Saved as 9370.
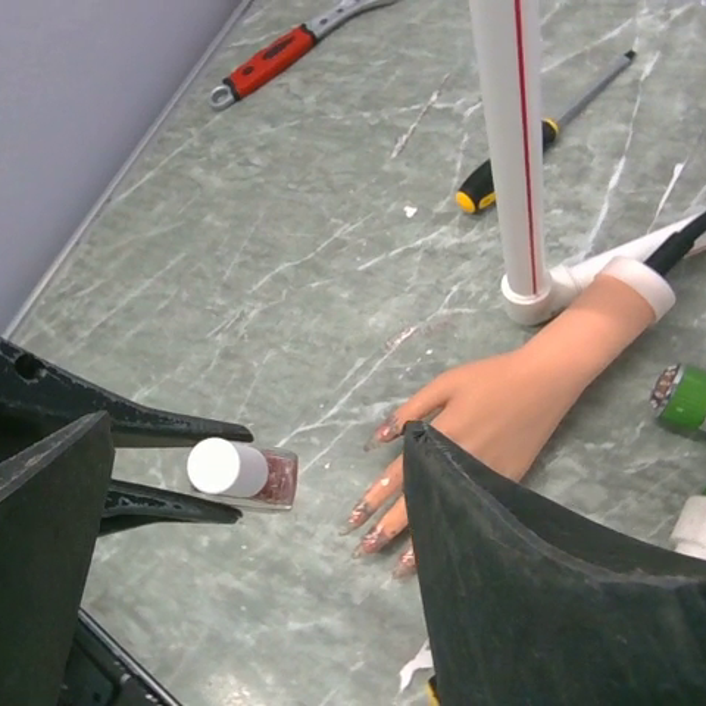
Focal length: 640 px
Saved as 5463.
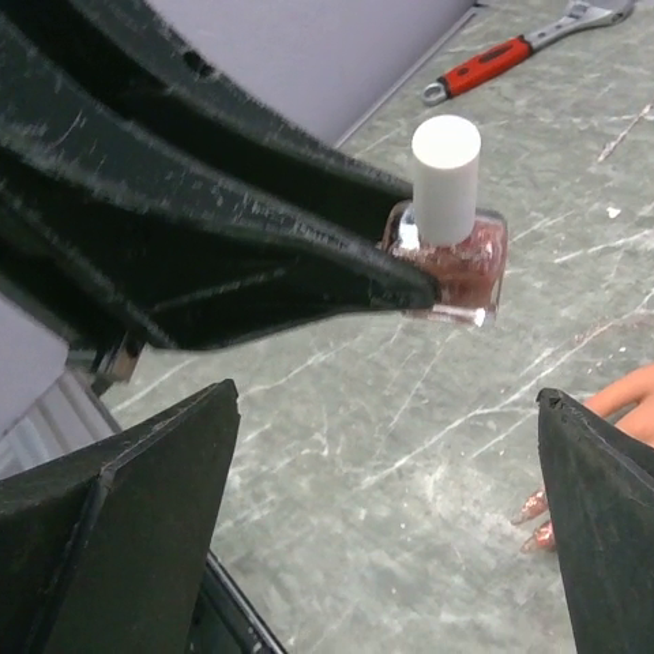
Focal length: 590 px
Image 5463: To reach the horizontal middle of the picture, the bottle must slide left.
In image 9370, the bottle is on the left.
